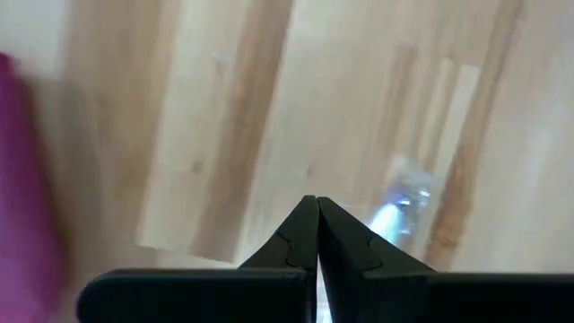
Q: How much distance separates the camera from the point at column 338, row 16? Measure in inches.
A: 4.7
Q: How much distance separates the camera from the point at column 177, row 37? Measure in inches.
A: 4.6
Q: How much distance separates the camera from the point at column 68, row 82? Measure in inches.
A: 4.5
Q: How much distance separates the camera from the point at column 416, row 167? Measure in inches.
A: 5.2
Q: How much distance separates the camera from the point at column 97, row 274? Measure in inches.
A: 5.0
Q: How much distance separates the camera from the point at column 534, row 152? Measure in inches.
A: 5.3
